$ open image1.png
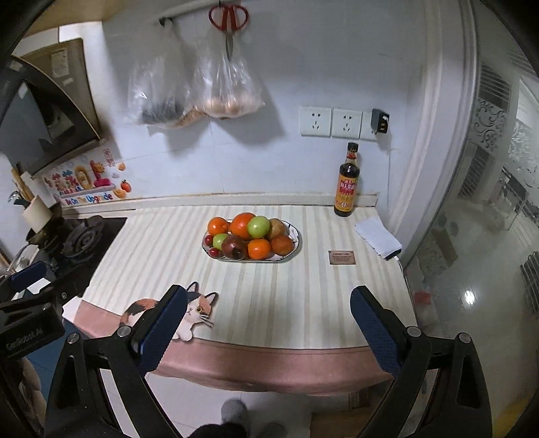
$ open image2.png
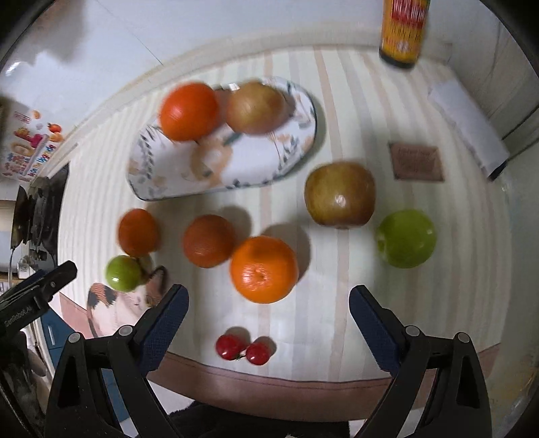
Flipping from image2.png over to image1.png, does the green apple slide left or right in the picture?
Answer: left
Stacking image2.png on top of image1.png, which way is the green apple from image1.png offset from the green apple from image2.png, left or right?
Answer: left
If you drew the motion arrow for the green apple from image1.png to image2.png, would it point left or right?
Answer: right
